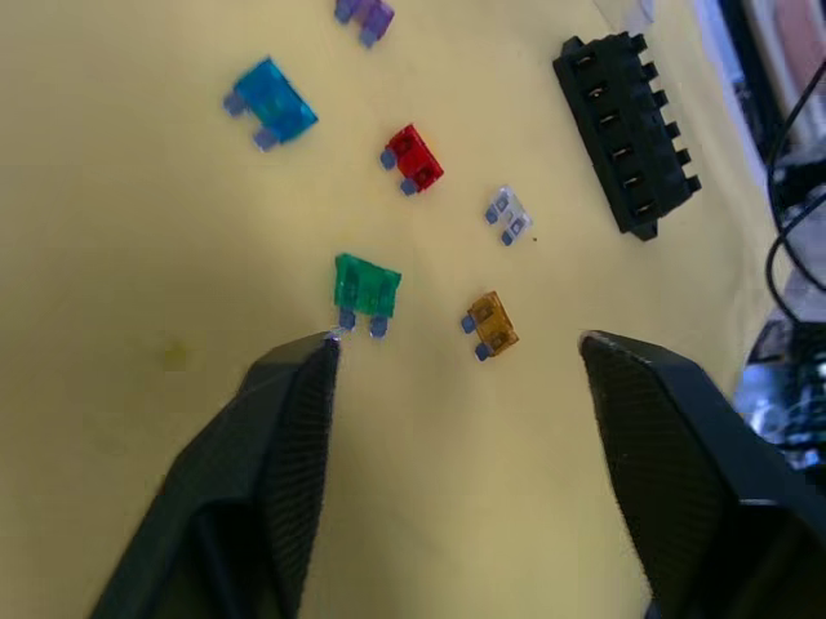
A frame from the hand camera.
The green fuse at (365, 284) appears at a camera distance of 12.8 centimetres.
The amber fuse at (493, 321) has a depth from the camera of 16.0 centimetres.
In real life, the fuse box at (626, 132) is about 9.1 centimetres long.
